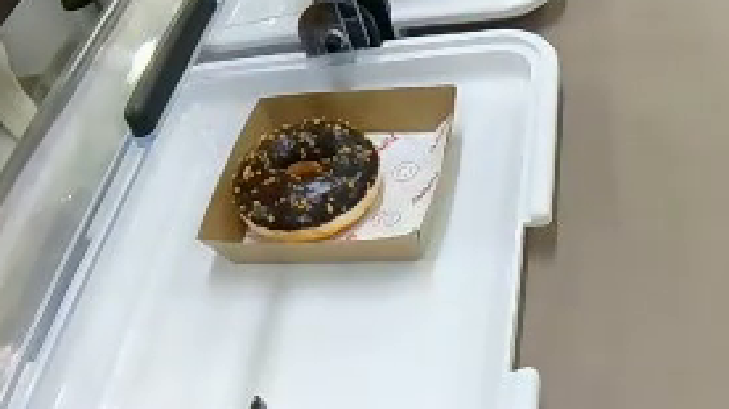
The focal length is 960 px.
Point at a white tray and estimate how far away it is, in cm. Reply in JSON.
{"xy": [389, 378], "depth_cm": 48.7}
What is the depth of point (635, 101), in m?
0.62
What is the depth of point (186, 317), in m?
0.55
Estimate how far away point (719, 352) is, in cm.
46.6
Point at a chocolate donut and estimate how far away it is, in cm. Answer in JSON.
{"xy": [307, 180], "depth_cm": 57.4}
